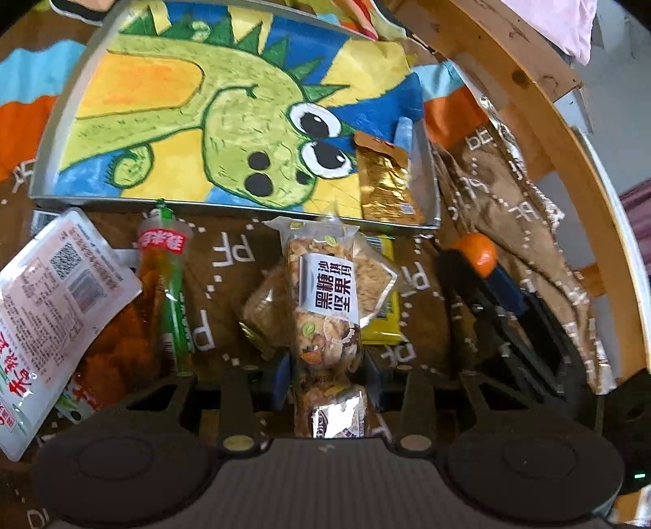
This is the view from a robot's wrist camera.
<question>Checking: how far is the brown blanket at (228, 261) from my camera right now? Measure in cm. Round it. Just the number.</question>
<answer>20</answer>
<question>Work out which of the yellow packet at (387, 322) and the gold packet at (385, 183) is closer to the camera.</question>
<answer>yellow packet</answer>
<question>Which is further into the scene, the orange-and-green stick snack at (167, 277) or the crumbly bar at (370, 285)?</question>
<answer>crumbly bar</answer>
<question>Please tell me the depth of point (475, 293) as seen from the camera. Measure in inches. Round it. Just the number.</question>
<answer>6</answer>
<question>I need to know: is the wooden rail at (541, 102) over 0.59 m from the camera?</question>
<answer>No.</answer>
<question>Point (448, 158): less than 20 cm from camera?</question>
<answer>No.</answer>
